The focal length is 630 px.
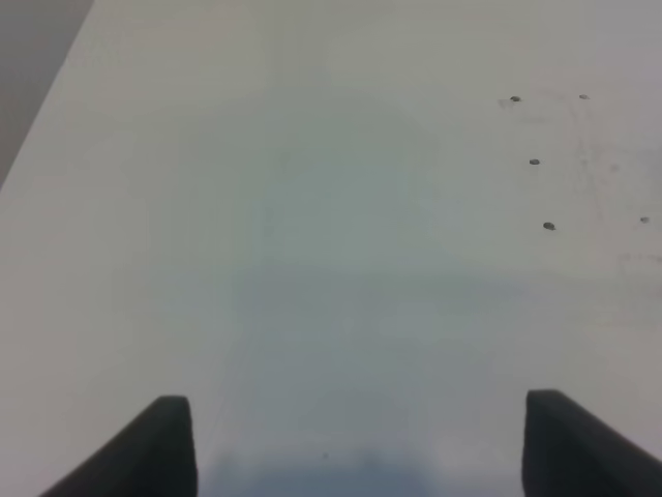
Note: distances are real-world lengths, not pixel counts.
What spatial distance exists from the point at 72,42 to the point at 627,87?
1.593 ft

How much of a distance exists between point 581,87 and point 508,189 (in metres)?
0.14

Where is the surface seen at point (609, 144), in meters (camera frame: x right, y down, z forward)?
(0.221, -0.080, 0.501)

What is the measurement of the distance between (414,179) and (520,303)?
0.403ft

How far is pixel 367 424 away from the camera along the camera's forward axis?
14.39 inches

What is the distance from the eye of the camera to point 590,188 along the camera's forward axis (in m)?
0.47

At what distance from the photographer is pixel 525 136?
0.50 m

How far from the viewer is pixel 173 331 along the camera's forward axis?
39.8 centimetres

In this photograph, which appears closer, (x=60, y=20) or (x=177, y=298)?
(x=177, y=298)

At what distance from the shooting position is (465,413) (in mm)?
370

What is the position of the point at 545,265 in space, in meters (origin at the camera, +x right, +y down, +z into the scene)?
(0.148, 0.014, 0.434)

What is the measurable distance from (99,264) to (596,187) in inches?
14.28

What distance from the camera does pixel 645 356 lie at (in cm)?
39.5

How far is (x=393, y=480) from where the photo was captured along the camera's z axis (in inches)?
13.65

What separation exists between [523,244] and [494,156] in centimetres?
8.3

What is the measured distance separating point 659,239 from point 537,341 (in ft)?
0.43

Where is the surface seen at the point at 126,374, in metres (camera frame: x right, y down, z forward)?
(-0.122, 0.077, 0.381)

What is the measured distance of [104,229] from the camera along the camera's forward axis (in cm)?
44.4

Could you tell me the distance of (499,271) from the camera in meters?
0.43

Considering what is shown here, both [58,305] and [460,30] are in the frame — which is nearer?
[58,305]
